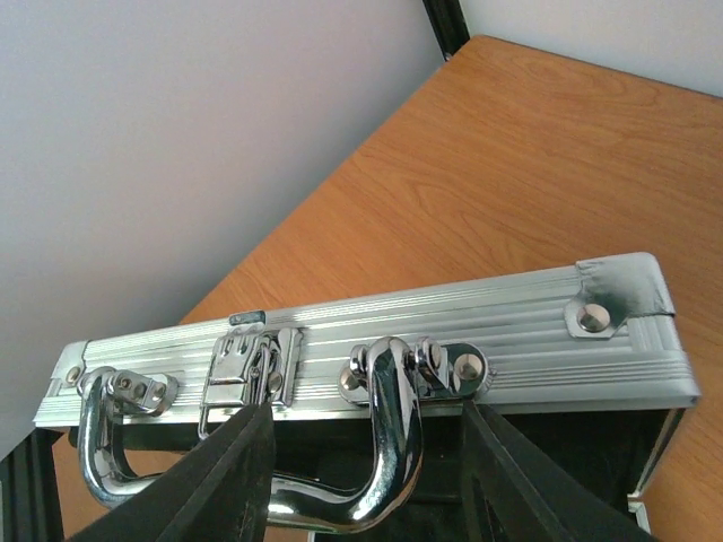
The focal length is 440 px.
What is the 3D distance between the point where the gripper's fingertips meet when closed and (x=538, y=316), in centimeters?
4.6

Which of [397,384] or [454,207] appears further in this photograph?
[454,207]

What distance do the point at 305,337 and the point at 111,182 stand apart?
1.368 feet

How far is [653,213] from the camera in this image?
332 mm

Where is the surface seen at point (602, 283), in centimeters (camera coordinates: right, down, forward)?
(5.4, 0.3, 10.0)

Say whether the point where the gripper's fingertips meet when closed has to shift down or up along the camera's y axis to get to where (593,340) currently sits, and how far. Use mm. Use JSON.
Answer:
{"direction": "up", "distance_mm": 19}

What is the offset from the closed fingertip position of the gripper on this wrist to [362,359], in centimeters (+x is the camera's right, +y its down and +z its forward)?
(-0.1, -1.4, 0.2)

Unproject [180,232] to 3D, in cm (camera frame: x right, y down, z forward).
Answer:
(-21.4, -4.5, 51.8)

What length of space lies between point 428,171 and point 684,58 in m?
0.228

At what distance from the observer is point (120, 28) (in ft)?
1.252

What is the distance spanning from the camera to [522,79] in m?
0.457

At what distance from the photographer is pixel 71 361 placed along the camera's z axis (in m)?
0.161

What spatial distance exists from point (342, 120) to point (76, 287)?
36.6 cm

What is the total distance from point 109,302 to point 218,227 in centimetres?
15.3

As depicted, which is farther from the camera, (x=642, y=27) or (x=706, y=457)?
(x=642, y=27)

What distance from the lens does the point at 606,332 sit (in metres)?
0.093

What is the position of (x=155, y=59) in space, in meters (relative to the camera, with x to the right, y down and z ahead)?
(-0.193, -0.197, 0.409)

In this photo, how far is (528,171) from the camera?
0.401 meters

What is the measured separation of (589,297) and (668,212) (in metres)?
0.294

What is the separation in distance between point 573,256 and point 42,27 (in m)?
0.462

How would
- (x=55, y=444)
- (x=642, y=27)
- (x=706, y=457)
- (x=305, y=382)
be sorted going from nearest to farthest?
1. (x=305, y=382)
2. (x=706, y=457)
3. (x=642, y=27)
4. (x=55, y=444)

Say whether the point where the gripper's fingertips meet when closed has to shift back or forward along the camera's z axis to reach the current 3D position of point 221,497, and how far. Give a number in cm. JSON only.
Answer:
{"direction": "back", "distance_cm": 3.1}

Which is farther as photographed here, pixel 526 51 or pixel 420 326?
pixel 526 51

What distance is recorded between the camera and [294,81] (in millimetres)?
496

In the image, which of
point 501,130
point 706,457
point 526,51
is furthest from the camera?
point 526,51

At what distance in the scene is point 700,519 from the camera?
0.797 ft

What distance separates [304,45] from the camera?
0.480m
